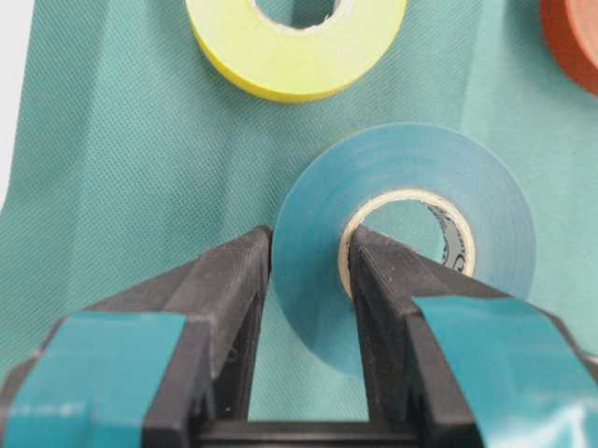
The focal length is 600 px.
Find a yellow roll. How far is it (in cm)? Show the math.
Pixel: (281, 63)
Endpoints: (204, 51), (385, 51)
Span in pixels = 385 - 204 = 181 px
Actual span ≈ 6.0 cm
Depth = focal length · actual span / span in pixels = 600 · 6.0 / 181 = 19.9 cm
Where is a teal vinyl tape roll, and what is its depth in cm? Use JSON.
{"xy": [433, 165], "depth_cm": 14.7}
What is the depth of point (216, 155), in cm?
21.2
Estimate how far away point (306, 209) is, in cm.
15.2
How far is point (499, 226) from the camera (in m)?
0.148
